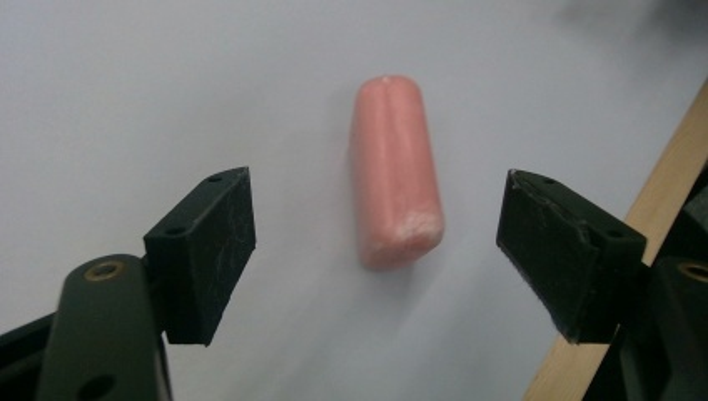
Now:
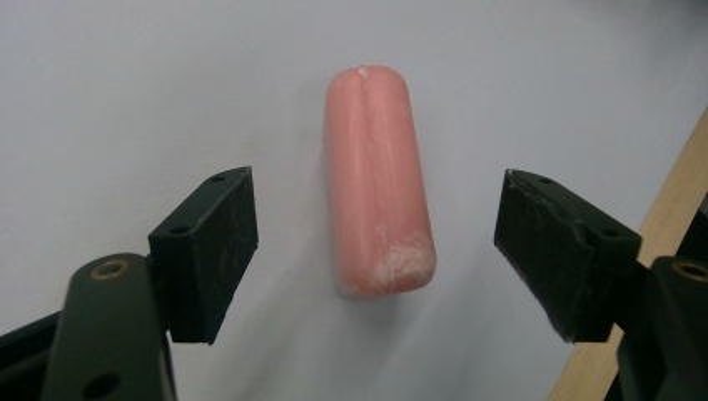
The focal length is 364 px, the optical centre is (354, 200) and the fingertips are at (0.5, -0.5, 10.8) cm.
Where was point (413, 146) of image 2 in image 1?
[426, 137]
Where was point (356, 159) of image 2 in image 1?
[381, 145]
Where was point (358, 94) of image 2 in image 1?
[382, 96]
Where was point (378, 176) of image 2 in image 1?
[398, 159]
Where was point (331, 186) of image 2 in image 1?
[359, 168]
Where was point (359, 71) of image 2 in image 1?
[383, 79]
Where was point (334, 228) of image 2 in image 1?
[362, 200]
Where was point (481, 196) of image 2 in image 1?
[485, 191]
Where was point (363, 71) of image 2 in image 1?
[386, 79]
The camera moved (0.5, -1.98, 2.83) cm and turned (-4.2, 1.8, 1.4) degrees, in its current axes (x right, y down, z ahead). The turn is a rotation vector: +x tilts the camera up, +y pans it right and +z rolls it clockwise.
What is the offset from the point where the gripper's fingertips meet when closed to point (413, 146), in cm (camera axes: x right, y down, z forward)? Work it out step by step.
Same point in image 1: (426, 137)
Lens distortion: small
With the camera's turn undone = (426, 137) rotated by (4.2, -1.8, -1.4) degrees = (413, 108)
Parallax in y = 108 − 146 = -38 px
Pixels from centre = 108 − 200 = -92 px
Depth = (focal length × move down − pixels from centre × move ahead) ÷ parallax = (364 × (-1.98) − (-92) × 2.83) ÷ (-38) = (-720.72 − (-260.36)) ÷ (-38) = -460.36 ÷ (-38) = 12.1 cm
Right of the camera = (x − centre x) × depth ÷ focal length = (413 − 354) × 12.1 ÷ 364 = 2.0 cm
Down from the camera = (y − centre y) × depth ÷ focal length = (146 − 200) × 12.1 ÷ 364 = -1.8 cm
From the fingertips = (right, down, depth) − fingertips = (2.0, -1.8, 12.1) − (0.5, -0.5, 10.8) = (1.5, -1.3, 1.3) cm
If I closed now, would that point be between the fingertips? no
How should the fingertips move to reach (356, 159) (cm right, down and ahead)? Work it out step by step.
Same point in image 1: (381, 145)
Lens distortion: small
With the camera's turn undone = (381, 145) rotated by (4.2, -1.8, -1.4) degrees = (368, 117)
Parallax in y = 117 − 159 = -42 px
Pixels from centre = 117 − 200 = -83 px
Depth = (focal length × move down − pixels from centre × move ahead) ÷ parallax = (364 × (-1.98) − (-83) × 2.83) ÷ (-42) = (-720.72 − (-234.89)) ÷ (-42) = -485.83 ÷ (-42) = 11.6 cm
Right of the camera = (x − centre x) × depth ÷ focal length = (356 − 354) × 11.6 ÷ 364 = 0.1 cm
Down from the camera = (y − centre y) × depth ÷ focal length = (159 − 200) × 11.6 ÷ 364 = -1.3 cm
From the fingertips = (right, down, depth) − fingertips = (0.1, -1.3, 11.6) − (0.5, -0.5, 10.8) = (-0.4, -0.8, 0.8) cm
If I closed now, would that point be between the fingertips? maybe
